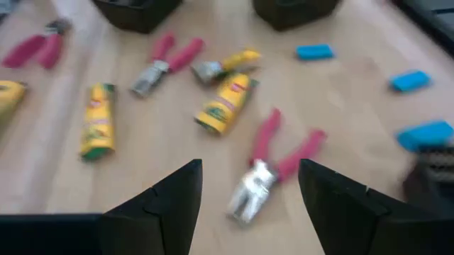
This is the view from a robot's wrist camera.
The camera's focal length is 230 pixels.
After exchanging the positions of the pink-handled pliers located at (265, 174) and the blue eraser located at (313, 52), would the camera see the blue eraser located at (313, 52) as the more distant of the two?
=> no
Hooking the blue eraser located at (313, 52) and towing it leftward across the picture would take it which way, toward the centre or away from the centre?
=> toward the centre
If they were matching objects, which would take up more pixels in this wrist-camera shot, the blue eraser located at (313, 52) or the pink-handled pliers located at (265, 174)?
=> the pink-handled pliers
